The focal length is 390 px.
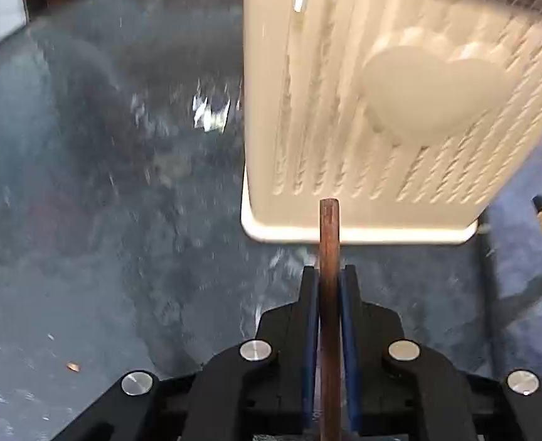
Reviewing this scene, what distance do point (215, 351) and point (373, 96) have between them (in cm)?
12.6

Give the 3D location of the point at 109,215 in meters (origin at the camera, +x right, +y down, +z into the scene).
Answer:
(-0.092, -0.001, 0.205)

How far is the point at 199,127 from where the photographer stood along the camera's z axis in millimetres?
251

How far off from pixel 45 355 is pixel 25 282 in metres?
0.043

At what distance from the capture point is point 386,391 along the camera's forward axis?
0.072 meters

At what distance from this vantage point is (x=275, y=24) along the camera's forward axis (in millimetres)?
103

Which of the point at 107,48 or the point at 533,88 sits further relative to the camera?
the point at 107,48

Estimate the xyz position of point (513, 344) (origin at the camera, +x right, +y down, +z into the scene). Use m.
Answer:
(0.125, 0.070, 0.168)

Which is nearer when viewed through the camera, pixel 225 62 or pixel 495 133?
pixel 495 133

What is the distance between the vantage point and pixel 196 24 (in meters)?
0.340

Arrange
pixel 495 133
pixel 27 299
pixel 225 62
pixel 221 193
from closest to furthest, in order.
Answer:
pixel 495 133
pixel 27 299
pixel 221 193
pixel 225 62

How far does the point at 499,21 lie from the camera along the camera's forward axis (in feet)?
0.304

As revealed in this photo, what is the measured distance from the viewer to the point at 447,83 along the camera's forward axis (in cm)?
11.5

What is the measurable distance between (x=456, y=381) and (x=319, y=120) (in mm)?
98

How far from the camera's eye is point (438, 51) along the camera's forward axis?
105 millimetres

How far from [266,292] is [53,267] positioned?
116 mm

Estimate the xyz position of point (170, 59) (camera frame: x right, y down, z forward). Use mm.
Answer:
(-89, -132, 298)

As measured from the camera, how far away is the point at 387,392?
0.235ft

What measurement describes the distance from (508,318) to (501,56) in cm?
14.3

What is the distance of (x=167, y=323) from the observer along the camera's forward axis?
0.173 meters

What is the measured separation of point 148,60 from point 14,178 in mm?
152

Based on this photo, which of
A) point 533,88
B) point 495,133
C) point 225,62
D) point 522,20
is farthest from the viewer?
point 225,62
